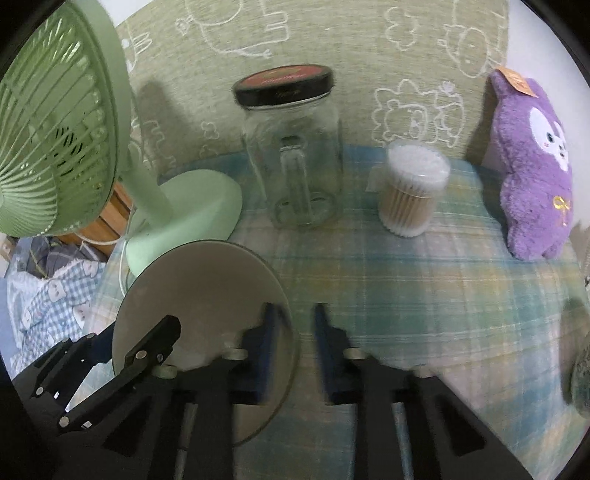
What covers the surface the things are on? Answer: A plaid cloth
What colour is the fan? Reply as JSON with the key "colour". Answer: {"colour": "green"}
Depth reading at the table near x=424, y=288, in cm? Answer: 16.8 centimeters.
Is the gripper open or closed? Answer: The gripper is open.
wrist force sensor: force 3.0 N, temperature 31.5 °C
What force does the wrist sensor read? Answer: 3.0 N
